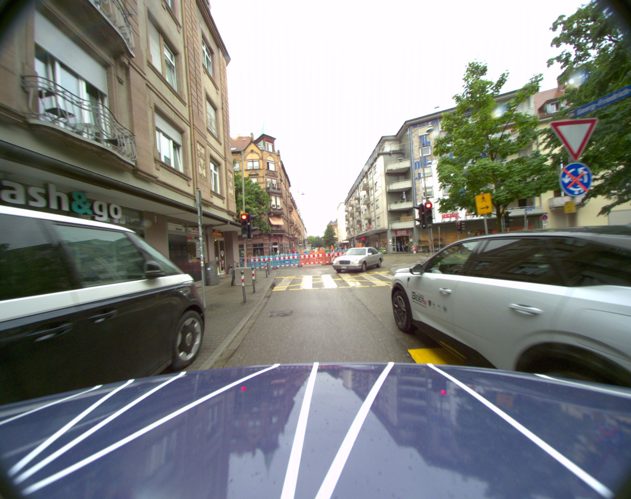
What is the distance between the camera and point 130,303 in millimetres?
2163

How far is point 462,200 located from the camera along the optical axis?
9935 millimetres

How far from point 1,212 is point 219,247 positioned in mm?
10672

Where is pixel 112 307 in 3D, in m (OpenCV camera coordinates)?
(-1.81, 0.49, 1.97)

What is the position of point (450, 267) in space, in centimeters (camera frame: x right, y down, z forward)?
(169, 19, 281)

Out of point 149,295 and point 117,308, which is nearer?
point 117,308

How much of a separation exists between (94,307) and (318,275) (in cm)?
1194

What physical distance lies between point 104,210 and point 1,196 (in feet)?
5.98

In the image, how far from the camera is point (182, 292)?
10.3ft

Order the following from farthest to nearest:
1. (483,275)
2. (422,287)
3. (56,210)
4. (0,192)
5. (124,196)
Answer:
1. (124,196)
2. (56,210)
3. (0,192)
4. (422,287)
5. (483,275)

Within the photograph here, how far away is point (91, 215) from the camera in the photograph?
5.06m

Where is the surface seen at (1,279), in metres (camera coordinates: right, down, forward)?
(-1.89, 0.16, 1.33)

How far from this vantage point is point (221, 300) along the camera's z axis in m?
7.62

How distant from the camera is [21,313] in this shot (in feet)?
4.44

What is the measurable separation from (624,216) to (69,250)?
38613 millimetres

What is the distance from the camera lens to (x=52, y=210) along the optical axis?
4290mm

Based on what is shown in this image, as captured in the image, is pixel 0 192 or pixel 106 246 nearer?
pixel 106 246

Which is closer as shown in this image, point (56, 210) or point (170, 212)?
point (56, 210)

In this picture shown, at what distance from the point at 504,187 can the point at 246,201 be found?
97.4 feet

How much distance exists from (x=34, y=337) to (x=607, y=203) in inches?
582

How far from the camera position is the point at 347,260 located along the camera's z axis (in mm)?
12954

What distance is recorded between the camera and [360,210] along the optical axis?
47131 millimetres

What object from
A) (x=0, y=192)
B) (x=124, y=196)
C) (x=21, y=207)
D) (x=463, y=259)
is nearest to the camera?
(x=463, y=259)
